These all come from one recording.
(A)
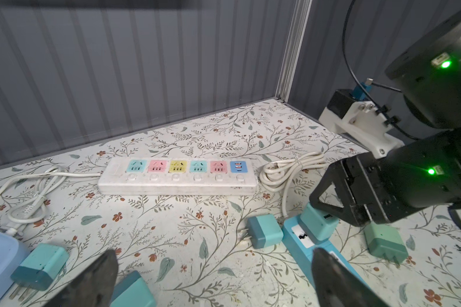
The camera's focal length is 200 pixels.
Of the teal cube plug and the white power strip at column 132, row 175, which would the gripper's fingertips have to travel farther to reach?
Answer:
white power strip
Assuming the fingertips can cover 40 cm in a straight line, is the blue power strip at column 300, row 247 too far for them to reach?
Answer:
No.
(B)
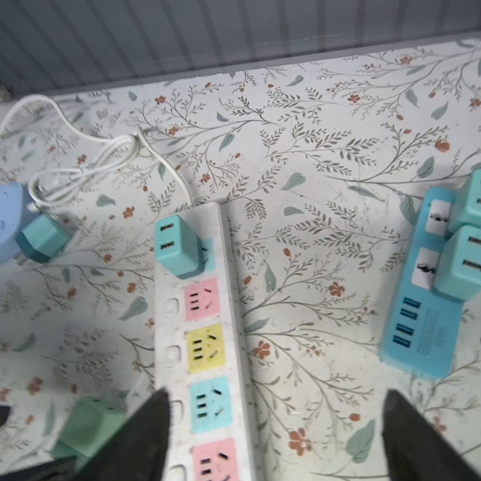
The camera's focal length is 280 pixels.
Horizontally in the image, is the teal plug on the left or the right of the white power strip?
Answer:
right
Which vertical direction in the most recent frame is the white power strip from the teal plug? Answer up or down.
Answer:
down
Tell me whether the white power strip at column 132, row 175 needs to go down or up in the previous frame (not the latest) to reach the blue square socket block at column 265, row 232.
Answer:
down
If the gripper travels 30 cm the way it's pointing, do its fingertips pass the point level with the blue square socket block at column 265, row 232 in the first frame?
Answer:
Yes.
